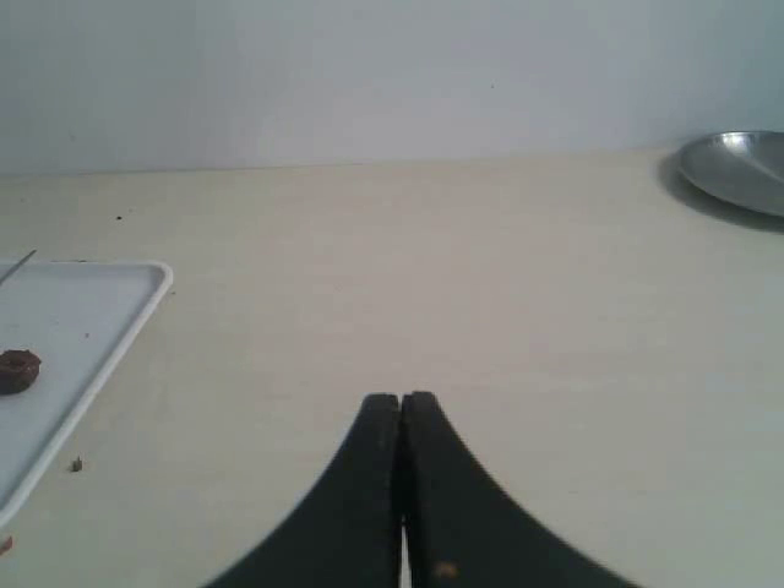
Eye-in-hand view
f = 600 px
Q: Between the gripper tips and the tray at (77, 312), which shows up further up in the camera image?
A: The tray at (77, 312).
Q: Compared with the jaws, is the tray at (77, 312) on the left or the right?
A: Left.
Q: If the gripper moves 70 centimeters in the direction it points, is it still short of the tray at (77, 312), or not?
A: No.
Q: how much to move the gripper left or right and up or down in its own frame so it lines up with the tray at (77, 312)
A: Left: 23.6 centimeters / down: 11.9 centimeters.
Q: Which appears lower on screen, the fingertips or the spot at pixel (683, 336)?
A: The fingertips.
